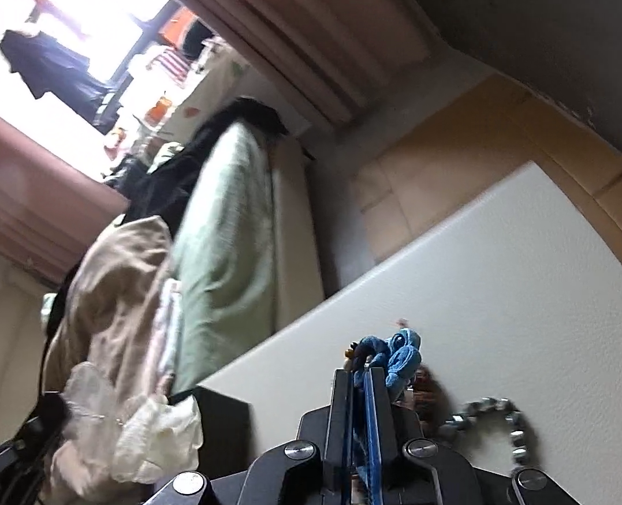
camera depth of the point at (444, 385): 0.188 m
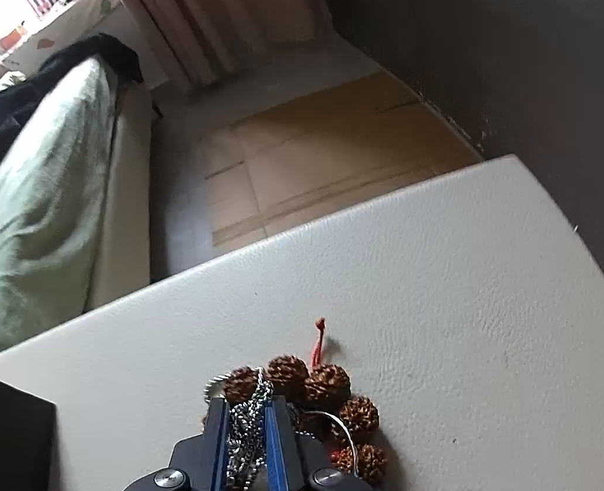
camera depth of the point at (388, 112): 0.973 m
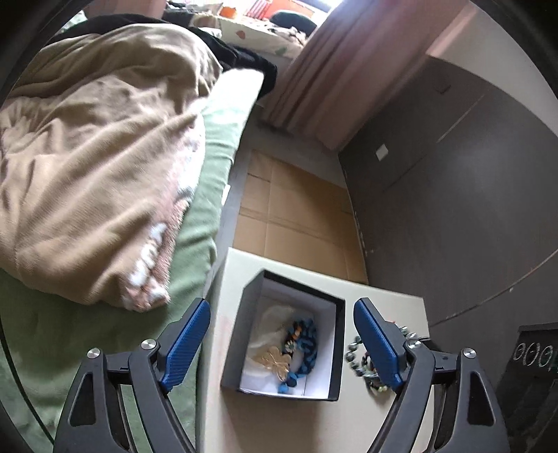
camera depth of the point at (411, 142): 0.926 m
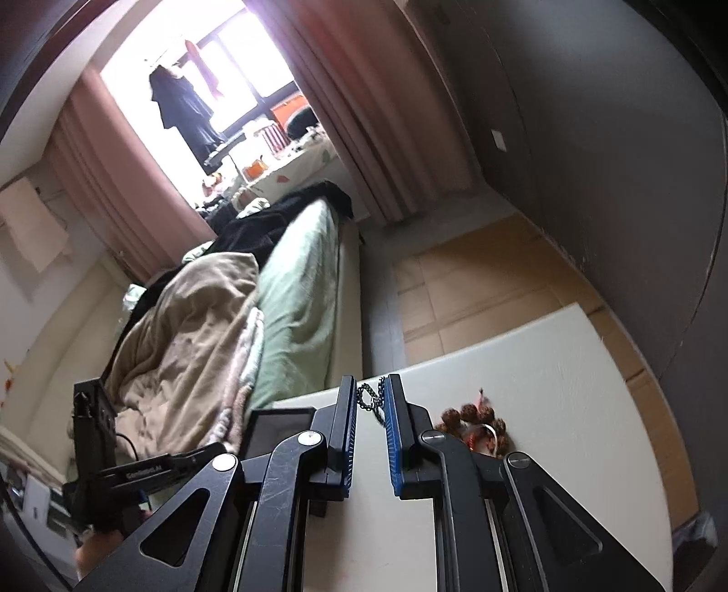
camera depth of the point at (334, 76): 0.983 m
